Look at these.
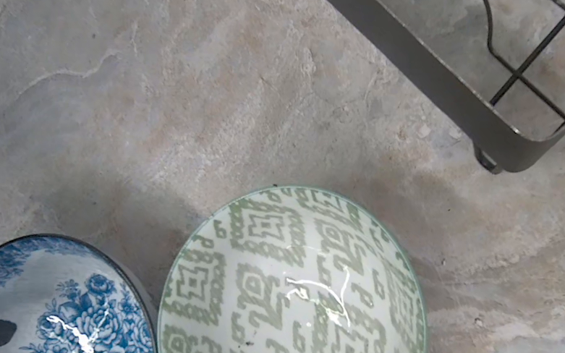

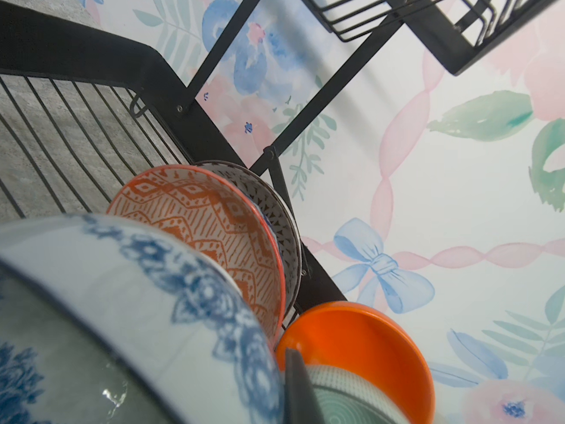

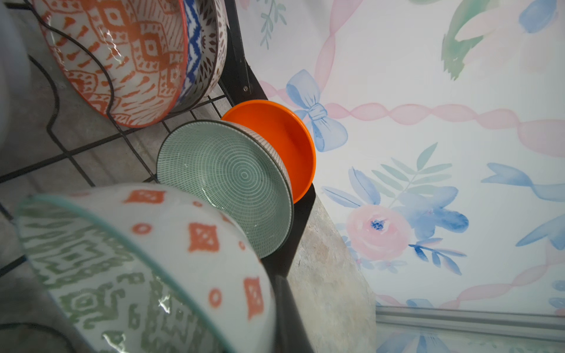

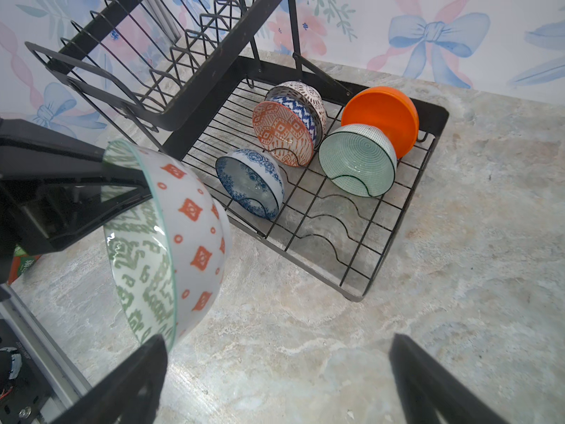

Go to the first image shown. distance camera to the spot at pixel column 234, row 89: 29.2cm
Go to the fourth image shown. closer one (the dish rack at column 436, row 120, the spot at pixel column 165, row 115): the spot at pixel column 165, row 115
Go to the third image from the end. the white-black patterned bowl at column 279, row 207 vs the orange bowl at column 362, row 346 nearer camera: the white-black patterned bowl
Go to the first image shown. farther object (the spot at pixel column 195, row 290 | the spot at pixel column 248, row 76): the spot at pixel column 248, row 76
